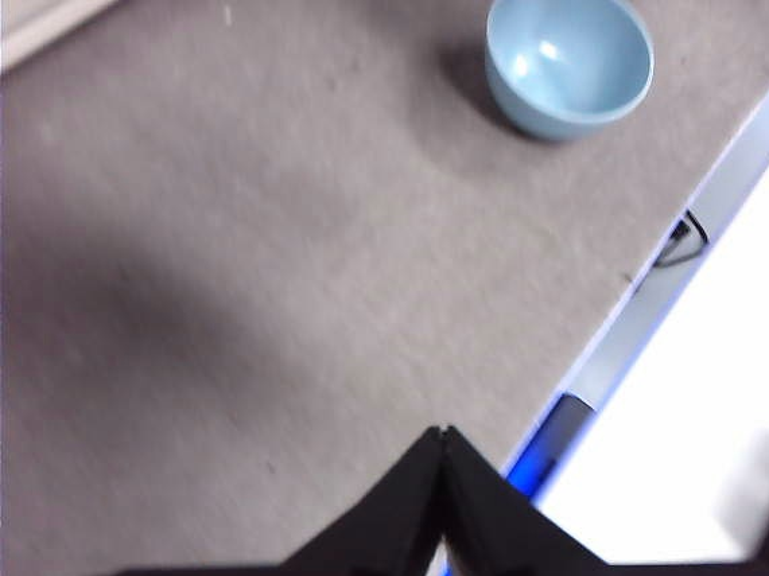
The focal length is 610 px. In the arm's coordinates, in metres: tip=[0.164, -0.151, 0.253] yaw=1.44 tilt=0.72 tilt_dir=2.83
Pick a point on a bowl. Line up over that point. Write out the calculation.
Bowl: pixel (569, 61)
Spot straight below the gripper: (380, 518)
Error right in the image ≈ 0.136 m
Error up in the image ≈ 0.339 m
Image right, in the arm's axes = (cos(yaw), sin(yaw)) = (cos(1.44), sin(1.44)) = (0.130, 0.991)
Image up, in the arm's axes = (-sin(yaw), cos(yaw)) = (-0.991, 0.130)
Move = error right · image right + error up · image up = 0.136 · (0.130, 0.991) + 0.339 · (-0.991, 0.130) = (-0.318, 0.179) m
Goal = tip + move = (0.164, -0.151) + (-0.318, 0.179) = (-0.154, 0.028) m
Length of the move = √((-0.318)² + 0.179²) = 0.365 m
Lined up already (within 0.02 m)? 0.365 ≥ 0.02, so no
